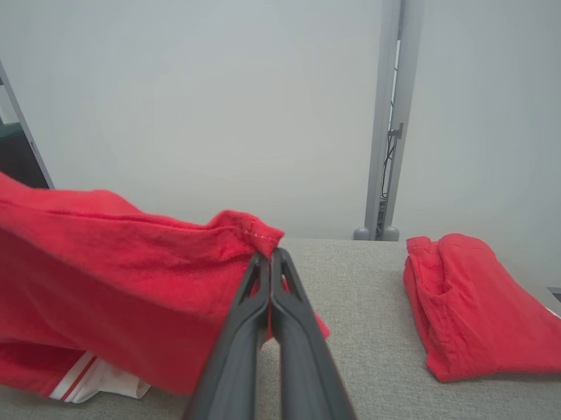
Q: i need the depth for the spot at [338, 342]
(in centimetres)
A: 28.1 centimeters
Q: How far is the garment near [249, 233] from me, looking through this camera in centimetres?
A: 10.2 centimeters
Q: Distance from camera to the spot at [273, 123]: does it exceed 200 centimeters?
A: no
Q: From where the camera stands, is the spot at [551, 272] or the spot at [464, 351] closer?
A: the spot at [464, 351]
